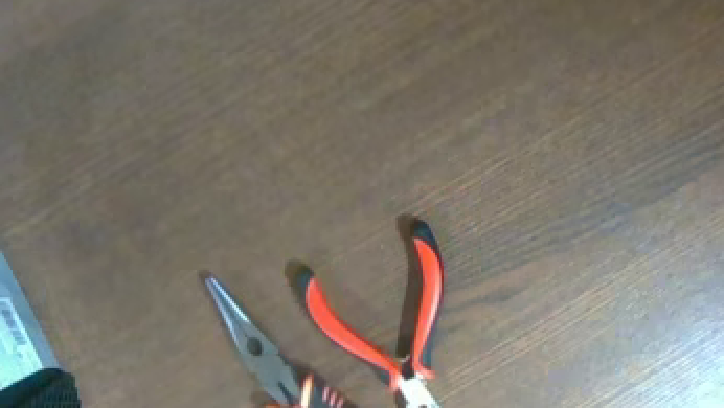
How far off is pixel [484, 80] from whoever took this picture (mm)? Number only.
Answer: 388
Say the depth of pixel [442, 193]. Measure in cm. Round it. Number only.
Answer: 38
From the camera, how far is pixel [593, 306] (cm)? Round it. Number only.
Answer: 37
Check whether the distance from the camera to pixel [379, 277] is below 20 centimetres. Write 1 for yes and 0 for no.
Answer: 0
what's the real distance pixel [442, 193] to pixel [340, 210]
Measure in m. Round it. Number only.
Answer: 0.06
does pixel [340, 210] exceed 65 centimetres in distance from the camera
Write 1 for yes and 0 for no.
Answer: 0
